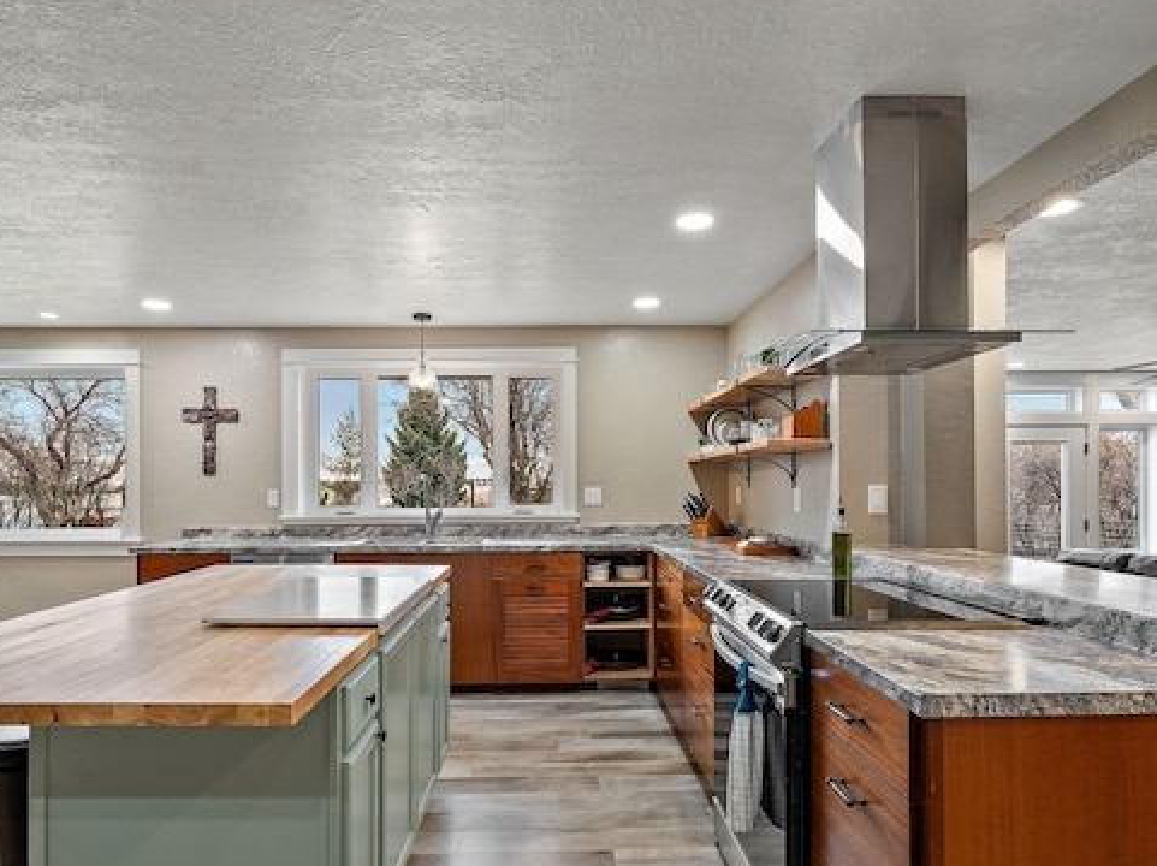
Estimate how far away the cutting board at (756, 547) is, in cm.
377.5
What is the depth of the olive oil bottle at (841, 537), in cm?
237.1
